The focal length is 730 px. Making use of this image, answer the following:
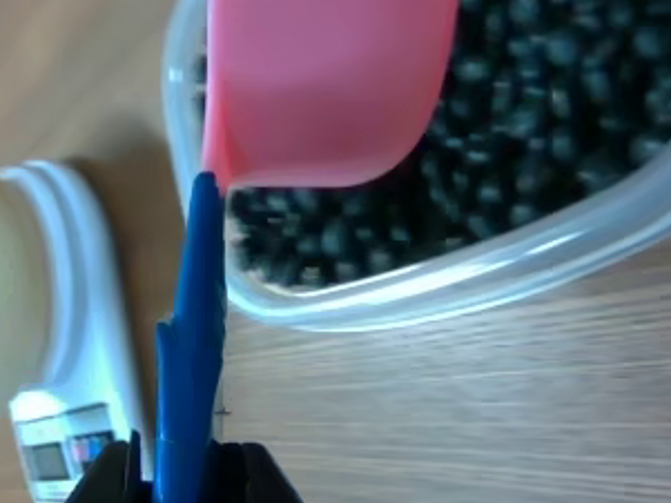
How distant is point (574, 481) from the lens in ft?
0.745

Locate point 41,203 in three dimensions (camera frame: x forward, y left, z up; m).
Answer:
(0.390, 0.167, 0.027)

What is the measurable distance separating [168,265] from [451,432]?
176 millimetres

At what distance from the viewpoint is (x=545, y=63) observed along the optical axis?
186mm

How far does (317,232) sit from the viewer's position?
211mm

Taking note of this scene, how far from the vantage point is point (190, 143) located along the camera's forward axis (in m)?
0.226

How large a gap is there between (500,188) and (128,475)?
12.9 centimetres

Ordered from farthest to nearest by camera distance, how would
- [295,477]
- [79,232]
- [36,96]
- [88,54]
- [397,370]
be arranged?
[36,96] → [88,54] → [79,232] → [295,477] → [397,370]

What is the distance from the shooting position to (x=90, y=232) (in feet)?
1.282

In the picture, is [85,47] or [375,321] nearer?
[375,321]

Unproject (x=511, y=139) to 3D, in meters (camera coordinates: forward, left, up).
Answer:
(0.188, -0.042, 0.028)

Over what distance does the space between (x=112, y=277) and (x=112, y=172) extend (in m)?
0.063

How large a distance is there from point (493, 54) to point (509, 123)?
20 millimetres

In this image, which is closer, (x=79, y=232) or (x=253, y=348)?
(x=253, y=348)

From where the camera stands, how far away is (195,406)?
79 millimetres

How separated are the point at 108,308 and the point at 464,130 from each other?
0.833 feet

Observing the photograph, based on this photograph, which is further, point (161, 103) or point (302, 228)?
point (161, 103)

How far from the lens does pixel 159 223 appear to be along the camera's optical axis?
373 mm

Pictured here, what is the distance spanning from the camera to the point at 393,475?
0.274m

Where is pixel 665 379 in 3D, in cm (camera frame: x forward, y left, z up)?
(20.8, -8.3, -3.3)

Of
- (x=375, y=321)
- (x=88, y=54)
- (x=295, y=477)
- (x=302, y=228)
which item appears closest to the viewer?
(x=375, y=321)

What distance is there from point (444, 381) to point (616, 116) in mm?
113

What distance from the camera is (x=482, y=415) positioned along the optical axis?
0.246 m
